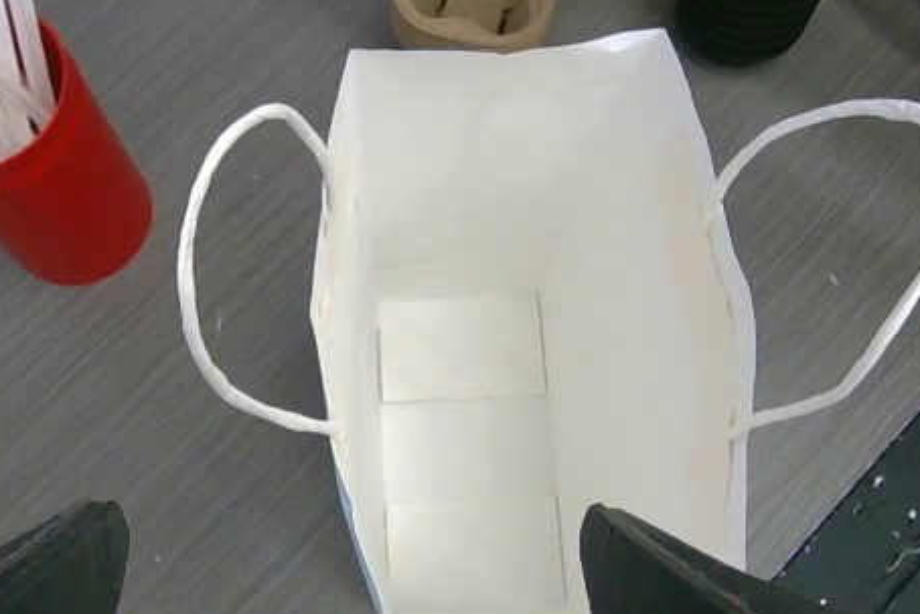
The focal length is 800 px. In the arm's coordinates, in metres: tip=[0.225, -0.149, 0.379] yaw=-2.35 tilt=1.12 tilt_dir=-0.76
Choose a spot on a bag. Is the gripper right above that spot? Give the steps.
Bag: at (535, 315)
Where the gripper would land: (382, 588)
Gap right in the image: about 0.106 m
Gap up in the image: about 0.179 m
Image right, in the arm's axes = (cos(yaw), sin(yaw)) = (cos(-2.35), sin(-2.35)) = (-0.703, -0.711)
Image up, in the arm's axes = (-sin(yaw), cos(yaw)) = (0.711, -0.703)
Move = gap right * image right + gap up * image up = 0.106 * (-0.703, -0.711) + 0.179 * (0.711, -0.703) = (0.053, -0.201) m
New position = tip + move = (0.225, -0.149) + (0.053, -0.201) = (0.278, -0.350) m
Distance to move = sqrt(0.053^2 + (-0.201)^2) = 0.208 m
Lined up (within 0.02 m)? 0.208 >= 0.02, so no
